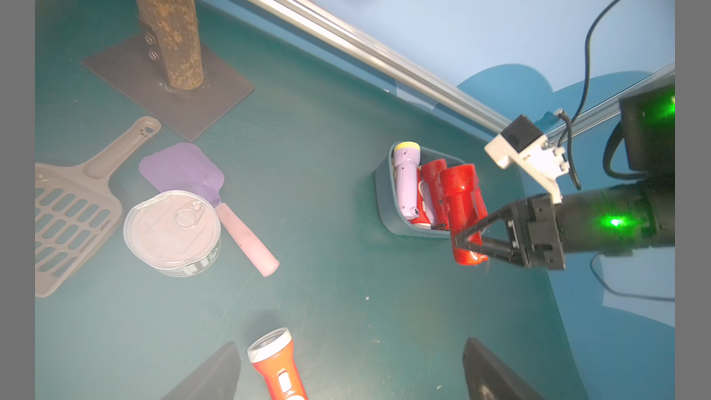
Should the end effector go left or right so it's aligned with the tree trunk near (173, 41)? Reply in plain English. From what I can see, left.
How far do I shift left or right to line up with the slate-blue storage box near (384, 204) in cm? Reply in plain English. Maybe 6 cm right.
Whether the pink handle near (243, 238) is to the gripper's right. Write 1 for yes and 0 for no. 0
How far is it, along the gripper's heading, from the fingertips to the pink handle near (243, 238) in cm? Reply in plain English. 17 cm.
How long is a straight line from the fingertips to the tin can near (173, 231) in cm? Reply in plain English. roughly 22 cm
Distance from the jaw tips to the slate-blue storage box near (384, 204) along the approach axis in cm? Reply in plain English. It's 28 cm.
